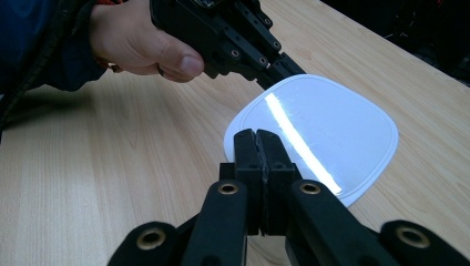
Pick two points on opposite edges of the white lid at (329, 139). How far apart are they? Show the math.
Physical size ≈ 7.0 cm
Edge pixels: (246, 107), (388, 162)
Size in the image = sqrt((388 - 246)^2 + (162 - 107)^2) = 152 px
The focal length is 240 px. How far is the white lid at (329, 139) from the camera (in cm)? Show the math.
Depth = focal length * physical size / size in the image = 240 * 7.0 / 152 = 11.1 cm
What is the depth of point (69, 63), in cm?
22.5
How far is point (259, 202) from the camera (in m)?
0.081
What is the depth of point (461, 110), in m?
0.330
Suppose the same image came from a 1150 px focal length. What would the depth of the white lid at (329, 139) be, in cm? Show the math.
Depth = focal length * physical size / size in the image = 1150 * 7.0 / 152 = 53.0 cm
